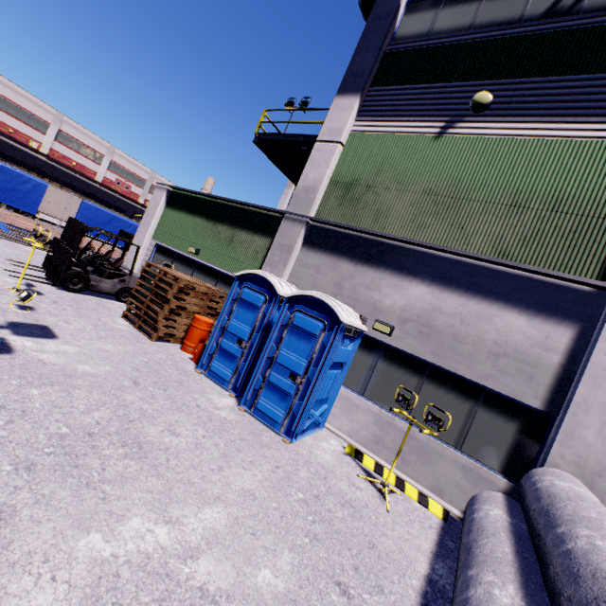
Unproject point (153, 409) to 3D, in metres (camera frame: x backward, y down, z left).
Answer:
(-5.15, 1.81, 2.53)

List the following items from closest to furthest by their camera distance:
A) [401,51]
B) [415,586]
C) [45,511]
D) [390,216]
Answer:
[45,511]
[415,586]
[390,216]
[401,51]

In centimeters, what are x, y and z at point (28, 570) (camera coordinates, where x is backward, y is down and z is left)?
(-229, 202, 207)

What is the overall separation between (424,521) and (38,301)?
33.1 ft

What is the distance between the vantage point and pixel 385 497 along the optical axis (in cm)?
531

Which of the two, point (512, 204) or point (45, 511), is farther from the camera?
point (512, 204)

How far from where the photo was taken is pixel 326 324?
609 centimetres

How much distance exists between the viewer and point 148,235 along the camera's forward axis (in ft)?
44.5

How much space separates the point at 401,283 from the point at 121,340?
7160 mm

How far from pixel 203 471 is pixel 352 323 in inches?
147

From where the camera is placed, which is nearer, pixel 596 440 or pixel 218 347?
pixel 596 440

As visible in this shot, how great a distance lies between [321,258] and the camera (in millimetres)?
8914

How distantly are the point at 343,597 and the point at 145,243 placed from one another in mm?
14059

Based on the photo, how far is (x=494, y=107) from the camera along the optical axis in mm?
7348

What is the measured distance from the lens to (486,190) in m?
7.05

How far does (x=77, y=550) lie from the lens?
2.55m

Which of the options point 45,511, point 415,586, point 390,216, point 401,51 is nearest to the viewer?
point 45,511

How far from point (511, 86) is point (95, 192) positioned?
6479cm

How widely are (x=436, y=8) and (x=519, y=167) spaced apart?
6050 millimetres

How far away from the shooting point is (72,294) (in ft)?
32.1

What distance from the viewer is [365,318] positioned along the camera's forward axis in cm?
722

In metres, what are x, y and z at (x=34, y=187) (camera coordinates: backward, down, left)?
(-16.78, -6.37, 14.87)

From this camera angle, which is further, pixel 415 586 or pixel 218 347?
pixel 218 347
